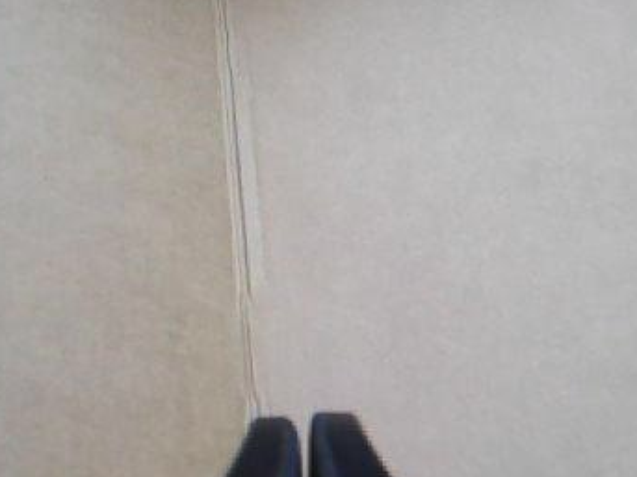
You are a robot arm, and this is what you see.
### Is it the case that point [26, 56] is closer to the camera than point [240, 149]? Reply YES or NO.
YES.

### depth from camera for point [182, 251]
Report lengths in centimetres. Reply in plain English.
The camera is 28.6 centimetres from point [182, 251].

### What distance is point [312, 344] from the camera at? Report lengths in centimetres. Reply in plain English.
It's about 28.1 centimetres away.

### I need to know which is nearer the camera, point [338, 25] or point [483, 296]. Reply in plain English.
The nearer one is point [483, 296].

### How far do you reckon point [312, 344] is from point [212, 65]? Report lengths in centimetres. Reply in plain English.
My estimate is 12.6 centimetres.

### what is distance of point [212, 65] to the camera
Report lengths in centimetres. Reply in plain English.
About 34.9 centimetres from the camera.

